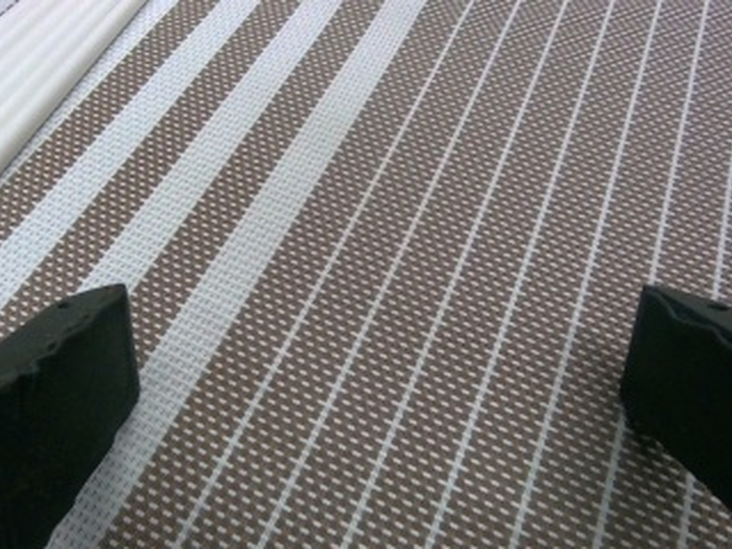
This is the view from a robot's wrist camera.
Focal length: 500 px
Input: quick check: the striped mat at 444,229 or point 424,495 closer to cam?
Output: point 424,495
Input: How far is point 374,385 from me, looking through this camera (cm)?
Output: approximately 9.6 centimetres
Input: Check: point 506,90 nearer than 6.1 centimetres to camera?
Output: no
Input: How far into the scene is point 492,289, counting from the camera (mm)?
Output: approximately 107 millimetres
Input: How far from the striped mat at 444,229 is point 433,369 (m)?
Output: approximately 0.032 metres
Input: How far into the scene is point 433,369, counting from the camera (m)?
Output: approximately 0.098 metres
